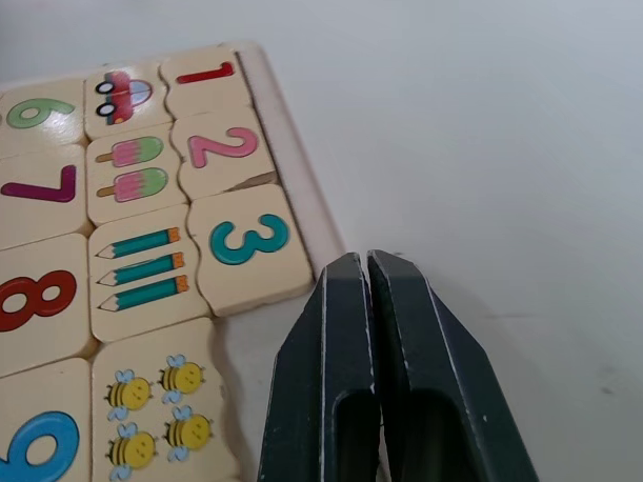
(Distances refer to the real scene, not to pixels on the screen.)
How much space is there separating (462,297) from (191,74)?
0.398ft

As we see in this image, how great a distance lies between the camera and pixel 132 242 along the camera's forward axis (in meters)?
0.111

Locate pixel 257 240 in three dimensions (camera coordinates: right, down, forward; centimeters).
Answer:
(-1.7, 0.0, 11.0)

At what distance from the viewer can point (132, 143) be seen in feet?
0.432

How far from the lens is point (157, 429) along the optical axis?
8.5 cm

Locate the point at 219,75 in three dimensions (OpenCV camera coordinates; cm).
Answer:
(-3.7, -6.1, 15.0)

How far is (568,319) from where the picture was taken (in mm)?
102

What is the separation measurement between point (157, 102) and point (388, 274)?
108mm

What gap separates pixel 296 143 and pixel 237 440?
89 mm

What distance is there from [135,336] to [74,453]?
0.084ft

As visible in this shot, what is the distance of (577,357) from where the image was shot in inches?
3.82

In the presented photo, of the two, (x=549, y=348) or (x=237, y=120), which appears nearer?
(x=549, y=348)

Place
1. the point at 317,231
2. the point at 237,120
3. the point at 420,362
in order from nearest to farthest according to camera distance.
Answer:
the point at 420,362
the point at 317,231
the point at 237,120

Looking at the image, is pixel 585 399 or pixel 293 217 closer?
pixel 585 399

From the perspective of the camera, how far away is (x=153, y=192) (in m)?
0.120

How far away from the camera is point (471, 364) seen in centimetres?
6.4

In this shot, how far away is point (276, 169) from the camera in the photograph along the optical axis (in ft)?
0.421

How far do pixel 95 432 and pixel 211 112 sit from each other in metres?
0.100

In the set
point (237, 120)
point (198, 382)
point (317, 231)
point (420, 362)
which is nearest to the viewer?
point (420, 362)

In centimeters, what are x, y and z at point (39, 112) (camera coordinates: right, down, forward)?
(-9.7, -4.5, 14.1)

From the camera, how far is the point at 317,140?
0.447 feet

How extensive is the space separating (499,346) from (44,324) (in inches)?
4.29
